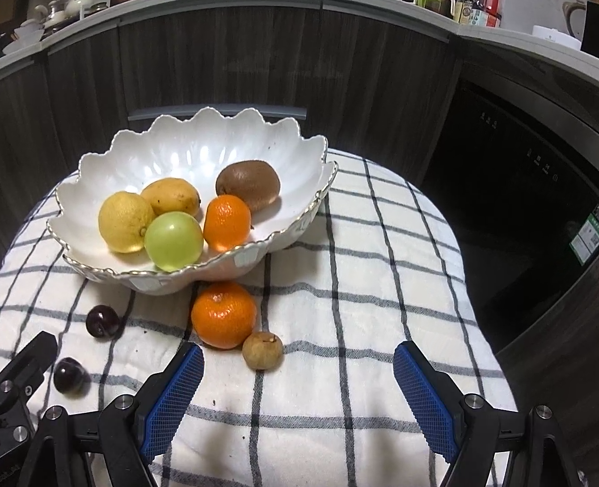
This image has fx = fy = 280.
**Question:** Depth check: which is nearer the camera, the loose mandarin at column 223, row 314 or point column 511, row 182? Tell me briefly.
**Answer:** It's the loose mandarin at column 223, row 314.

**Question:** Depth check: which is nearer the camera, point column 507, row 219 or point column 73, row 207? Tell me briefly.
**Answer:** It's point column 73, row 207.

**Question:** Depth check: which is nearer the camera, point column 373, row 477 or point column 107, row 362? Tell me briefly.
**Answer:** It's point column 373, row 477.

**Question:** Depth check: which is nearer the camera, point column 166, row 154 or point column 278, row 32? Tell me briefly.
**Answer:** It's point column 166, row 154.

